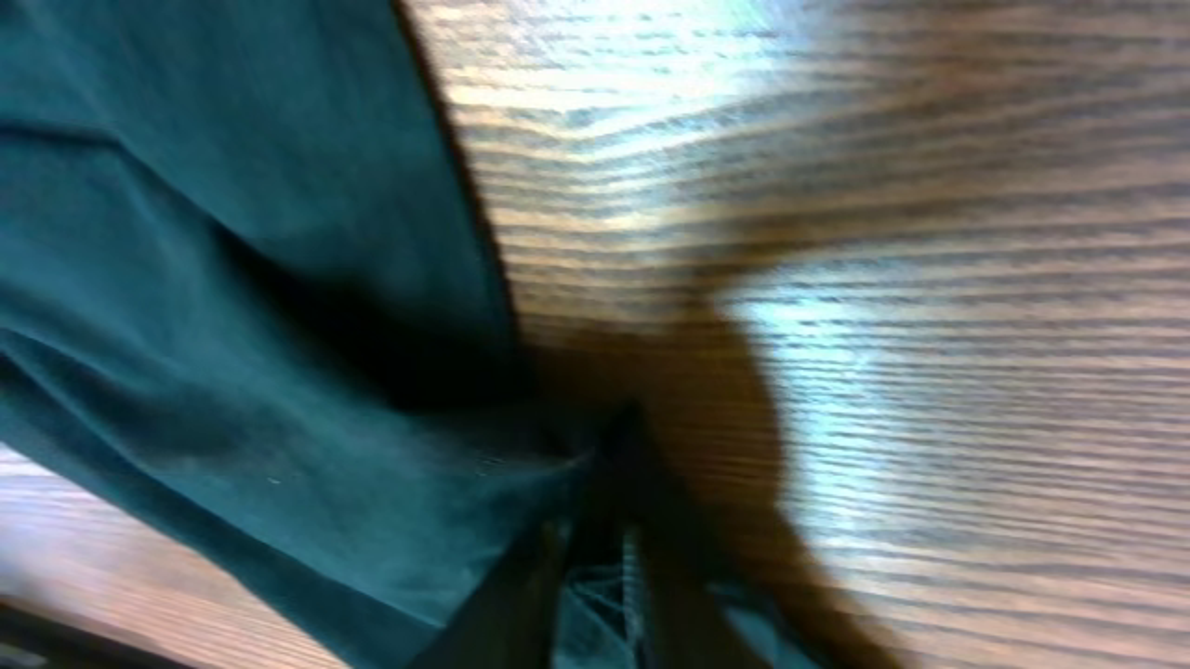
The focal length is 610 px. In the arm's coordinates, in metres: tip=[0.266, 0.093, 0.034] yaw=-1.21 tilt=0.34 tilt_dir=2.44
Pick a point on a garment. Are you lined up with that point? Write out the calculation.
Garment: at (257, 316)
Spot straight below the gripper: (652, 380)
Gap right in the image ≈ -0.092 m
Gap up in the image ≈ 0.005 m
Image right, in the arm's axes = (cos(yaw), sin(yaw)) = (cos(-1.21), sin(-1.21)) = (0.353, -0.936)
Image up, in the arm's axes = (-sin(yaw), cos(yaw)) = (0.936, 0.353)
Move = gap right · image right + gap up · image up = -0.092 · (0.353, -0.936) + 0.005 · (0.936, 0.353) = (-0.028, 0.088) m
Goal = tip + move = (0.266, 0.093) + (-0.028, 0.088) = (0.238, 0.181) m
Length of the move = √((-0.028)² + 0.088²) = 0.092 m
Lined up (within 0.02 m)? 0.092 ≥ 0.02, so no
